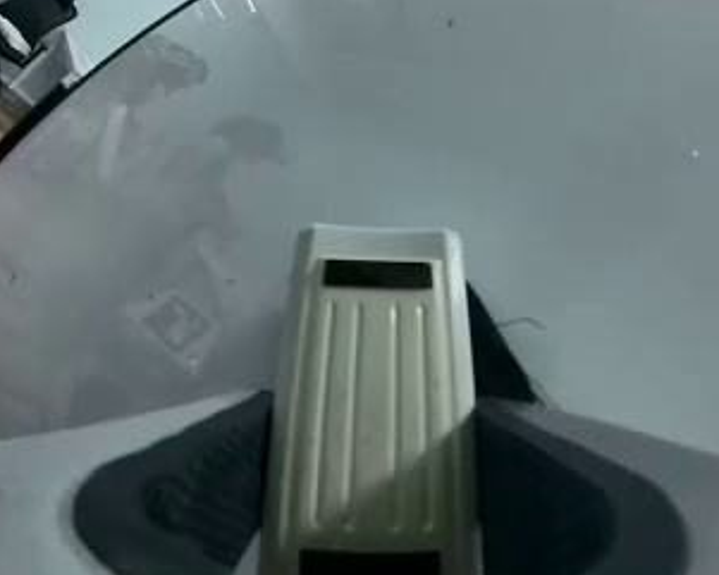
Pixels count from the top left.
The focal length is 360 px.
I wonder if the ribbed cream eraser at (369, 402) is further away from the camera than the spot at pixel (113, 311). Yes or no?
No
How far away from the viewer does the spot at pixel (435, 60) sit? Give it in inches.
7.8
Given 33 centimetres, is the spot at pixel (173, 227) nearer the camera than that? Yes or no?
Yes
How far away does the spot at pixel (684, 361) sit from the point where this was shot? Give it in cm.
10.6
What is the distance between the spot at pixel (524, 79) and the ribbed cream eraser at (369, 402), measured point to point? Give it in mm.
192
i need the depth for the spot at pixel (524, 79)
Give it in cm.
17.4
